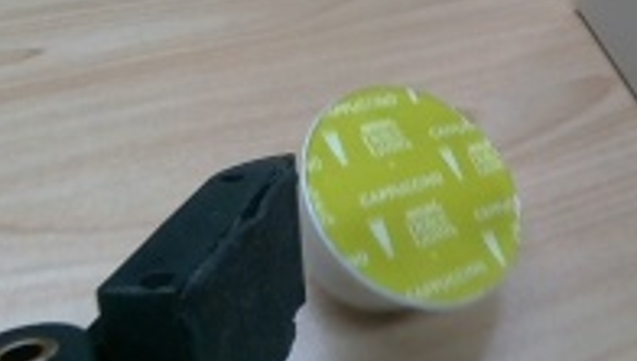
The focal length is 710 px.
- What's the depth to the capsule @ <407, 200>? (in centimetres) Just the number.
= 15.0
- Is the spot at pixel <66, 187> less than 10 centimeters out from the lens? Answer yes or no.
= No.
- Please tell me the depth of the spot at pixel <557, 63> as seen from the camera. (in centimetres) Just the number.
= 22.2
